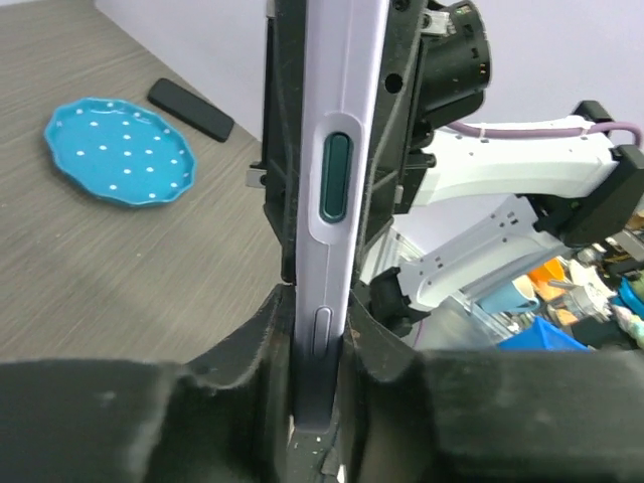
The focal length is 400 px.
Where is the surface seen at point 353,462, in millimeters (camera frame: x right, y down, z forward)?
(6, 44, 80)

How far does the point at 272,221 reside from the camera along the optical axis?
0.178m

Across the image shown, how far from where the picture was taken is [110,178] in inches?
20.95

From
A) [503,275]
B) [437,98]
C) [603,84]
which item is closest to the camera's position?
[437,98]

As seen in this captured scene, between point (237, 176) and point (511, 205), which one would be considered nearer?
point (511, 205)

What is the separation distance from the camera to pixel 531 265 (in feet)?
2.582

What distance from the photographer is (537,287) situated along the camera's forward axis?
96.2cm

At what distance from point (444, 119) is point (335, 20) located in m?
0.236

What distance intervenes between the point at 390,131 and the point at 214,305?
422mm

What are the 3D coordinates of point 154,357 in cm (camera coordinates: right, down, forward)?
(-19.3, 13.1, 45.1)

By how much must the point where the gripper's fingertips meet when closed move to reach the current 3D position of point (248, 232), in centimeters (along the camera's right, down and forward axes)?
(-11.8, -3.5, 48.9)

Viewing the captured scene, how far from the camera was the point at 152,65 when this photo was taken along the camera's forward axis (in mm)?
723

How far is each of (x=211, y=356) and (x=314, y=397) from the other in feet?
0.129

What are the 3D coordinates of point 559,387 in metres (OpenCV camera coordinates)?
(0.020, 0.012, 0.033)

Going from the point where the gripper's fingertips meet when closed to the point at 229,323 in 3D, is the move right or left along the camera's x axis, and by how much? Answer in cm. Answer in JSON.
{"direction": "left", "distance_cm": 12.2}

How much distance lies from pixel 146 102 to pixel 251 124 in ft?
0.681

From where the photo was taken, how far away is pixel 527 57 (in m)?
0.611

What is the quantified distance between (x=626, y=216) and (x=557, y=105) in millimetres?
332

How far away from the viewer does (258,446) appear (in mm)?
63

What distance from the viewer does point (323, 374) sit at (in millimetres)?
104

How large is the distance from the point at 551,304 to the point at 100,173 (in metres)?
0.969

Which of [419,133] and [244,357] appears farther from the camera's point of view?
[419,133]

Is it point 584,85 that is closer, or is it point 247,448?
point 247,448

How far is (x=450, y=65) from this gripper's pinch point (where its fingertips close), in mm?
171

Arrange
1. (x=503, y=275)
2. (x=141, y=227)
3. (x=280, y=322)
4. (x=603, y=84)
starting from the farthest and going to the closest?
1. (x=503, y=275)
2. (x=603, y=84)
3. (x=141, y=227)
4. (x=280, y=322)

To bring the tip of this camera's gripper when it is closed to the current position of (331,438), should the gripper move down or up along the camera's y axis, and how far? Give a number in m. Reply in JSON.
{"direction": "down", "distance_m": 0.241}

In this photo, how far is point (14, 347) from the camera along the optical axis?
1.247 ft
